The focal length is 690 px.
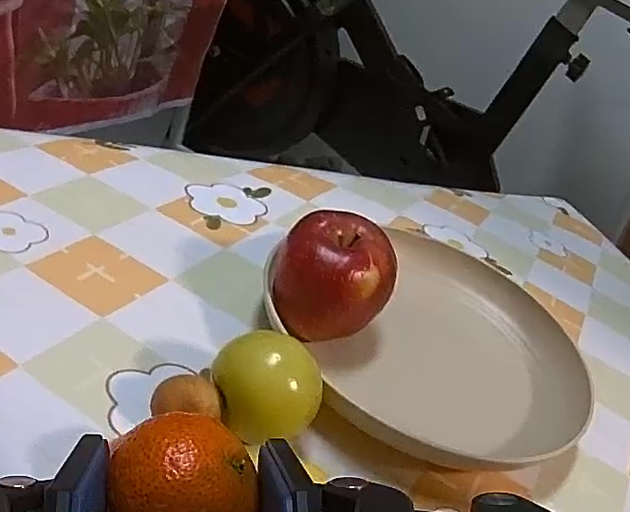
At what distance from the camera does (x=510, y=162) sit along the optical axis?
1522mm

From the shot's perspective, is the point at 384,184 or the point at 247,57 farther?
the point at 247,57

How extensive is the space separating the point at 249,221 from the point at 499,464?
23.2 centimetres

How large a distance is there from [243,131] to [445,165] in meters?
0.46

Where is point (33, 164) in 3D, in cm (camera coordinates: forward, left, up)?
(42.6, 18.4, 6.2)

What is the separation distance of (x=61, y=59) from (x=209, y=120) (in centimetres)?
50.7

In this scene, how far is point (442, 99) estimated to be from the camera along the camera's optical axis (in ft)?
3.62

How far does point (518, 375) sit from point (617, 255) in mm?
319

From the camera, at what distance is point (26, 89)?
0.99 m

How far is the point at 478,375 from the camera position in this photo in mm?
378

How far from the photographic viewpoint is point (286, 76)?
1400mm

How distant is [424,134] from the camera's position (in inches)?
49.04

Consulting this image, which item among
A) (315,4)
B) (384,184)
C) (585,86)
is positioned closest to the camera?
(384,184)

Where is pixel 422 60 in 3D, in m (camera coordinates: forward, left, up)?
(1.539, -0.259, 0.446)

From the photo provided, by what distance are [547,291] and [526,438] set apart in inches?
7.66

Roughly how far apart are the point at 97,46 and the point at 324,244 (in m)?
0.90

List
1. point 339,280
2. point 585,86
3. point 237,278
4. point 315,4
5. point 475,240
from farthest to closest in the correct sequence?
point 585,86 > point 315,4 > point 475,240 > point 237,278 > point 339,280

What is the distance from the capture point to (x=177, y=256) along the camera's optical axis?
15.22 inches

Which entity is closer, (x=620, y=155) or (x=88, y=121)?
(x=88, y=121)

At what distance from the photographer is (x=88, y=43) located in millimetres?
1060

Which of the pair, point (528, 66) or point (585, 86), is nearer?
point (528, 66)

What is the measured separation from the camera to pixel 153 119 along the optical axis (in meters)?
1.32

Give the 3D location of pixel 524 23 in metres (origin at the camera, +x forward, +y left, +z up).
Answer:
(1.405, -0.472, 0.502)
